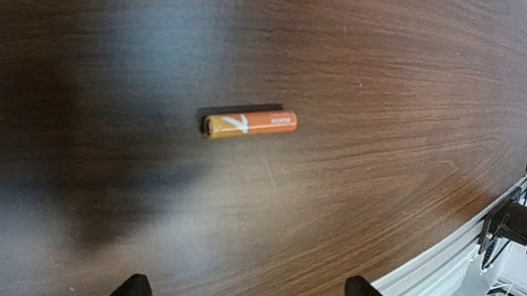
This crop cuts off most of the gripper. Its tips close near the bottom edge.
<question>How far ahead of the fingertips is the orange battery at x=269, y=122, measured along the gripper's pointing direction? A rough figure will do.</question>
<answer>7 cm</answer>
